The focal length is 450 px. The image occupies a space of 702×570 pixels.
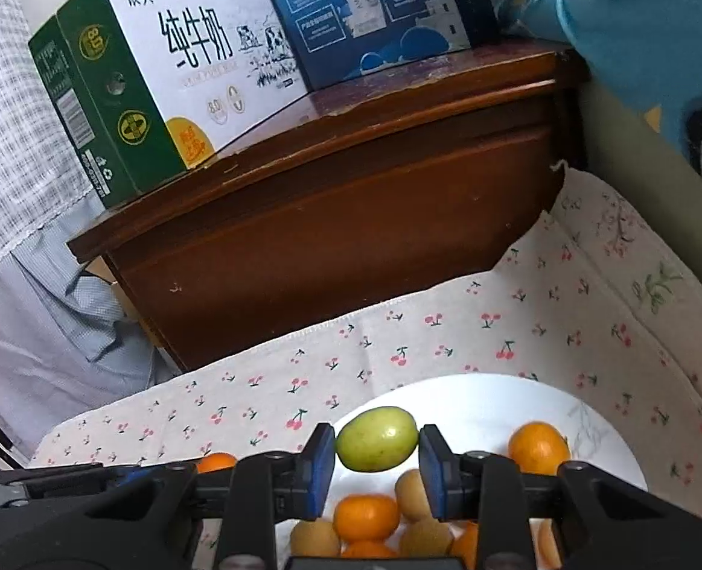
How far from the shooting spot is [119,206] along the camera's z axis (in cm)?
37.9

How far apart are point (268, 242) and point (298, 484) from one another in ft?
1.008

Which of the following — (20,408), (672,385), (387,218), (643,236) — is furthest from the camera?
(20,408)

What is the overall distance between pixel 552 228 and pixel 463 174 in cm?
7.9

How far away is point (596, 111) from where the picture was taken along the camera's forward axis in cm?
26.3

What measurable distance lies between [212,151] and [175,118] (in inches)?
1.98

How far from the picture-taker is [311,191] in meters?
0.355

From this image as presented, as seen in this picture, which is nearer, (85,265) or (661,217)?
(661,217)

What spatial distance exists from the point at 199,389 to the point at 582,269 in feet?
1.060

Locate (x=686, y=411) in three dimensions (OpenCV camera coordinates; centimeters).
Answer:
(16.5, 5.8, 16.9)

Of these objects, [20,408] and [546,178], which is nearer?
[546,178]

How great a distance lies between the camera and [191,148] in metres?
0.349

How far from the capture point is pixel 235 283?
16.39 inches

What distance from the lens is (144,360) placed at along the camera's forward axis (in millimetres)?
673

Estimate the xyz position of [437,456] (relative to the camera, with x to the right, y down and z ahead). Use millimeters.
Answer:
(22, 44, 108)

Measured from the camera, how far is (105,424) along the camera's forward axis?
39.1 cm

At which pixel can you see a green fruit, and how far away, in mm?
(376,447), 136 mm

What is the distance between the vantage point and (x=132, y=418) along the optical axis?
38.2 centimetres
